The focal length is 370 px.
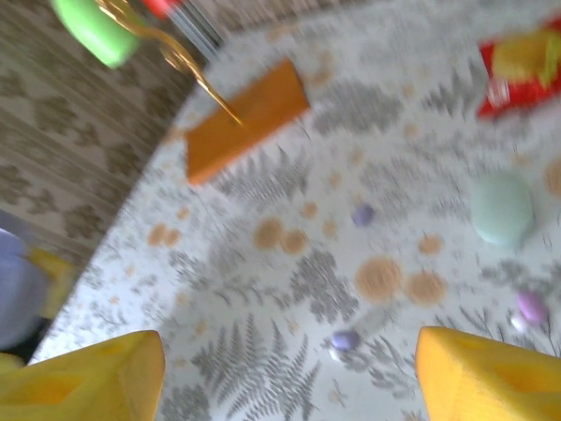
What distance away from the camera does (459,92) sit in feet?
1.206

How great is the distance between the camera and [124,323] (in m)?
0.501

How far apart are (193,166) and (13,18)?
372mm

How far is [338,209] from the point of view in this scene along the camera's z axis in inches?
15.18

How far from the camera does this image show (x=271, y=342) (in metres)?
0.356

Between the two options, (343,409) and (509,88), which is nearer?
(343,409)

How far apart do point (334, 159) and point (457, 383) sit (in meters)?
0.362

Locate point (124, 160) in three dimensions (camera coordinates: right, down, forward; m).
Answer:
(-0.312, -0.099, 0.730)

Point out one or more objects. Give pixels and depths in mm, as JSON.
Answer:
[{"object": "table", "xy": [264, 171], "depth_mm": 484}]

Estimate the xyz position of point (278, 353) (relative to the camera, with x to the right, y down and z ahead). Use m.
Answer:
(-0.002, 0.135, 0.346)

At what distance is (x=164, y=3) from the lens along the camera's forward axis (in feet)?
1.553

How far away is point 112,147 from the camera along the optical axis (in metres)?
0.710

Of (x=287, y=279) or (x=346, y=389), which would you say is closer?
(x=346, y=389)

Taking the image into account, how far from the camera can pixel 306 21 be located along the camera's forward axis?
60.7 centimetres

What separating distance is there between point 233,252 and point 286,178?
111 mm

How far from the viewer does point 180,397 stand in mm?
388

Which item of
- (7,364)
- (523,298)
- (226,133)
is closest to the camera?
(7,364)

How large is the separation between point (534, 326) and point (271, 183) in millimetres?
310
